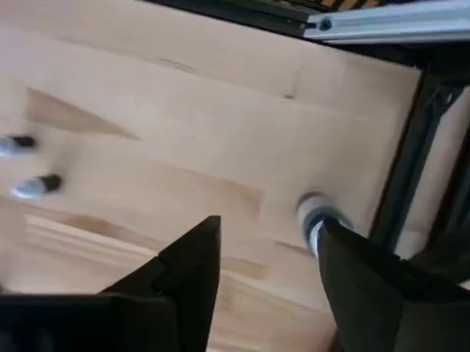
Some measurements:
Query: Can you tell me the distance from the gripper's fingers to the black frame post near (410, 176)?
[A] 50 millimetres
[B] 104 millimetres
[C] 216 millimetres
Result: [C]
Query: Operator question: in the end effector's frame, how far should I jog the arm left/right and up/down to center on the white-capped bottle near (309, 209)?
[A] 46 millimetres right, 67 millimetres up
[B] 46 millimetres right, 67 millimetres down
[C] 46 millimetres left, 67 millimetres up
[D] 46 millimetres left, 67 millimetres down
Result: [B]
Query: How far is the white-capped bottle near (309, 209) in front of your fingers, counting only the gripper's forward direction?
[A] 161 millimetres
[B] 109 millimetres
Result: [A]
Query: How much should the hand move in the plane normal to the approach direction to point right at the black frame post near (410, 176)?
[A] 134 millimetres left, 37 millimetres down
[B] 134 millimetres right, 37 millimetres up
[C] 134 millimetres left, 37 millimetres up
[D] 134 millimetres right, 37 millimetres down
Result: [D]
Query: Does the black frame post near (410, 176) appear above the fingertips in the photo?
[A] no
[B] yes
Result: [B]
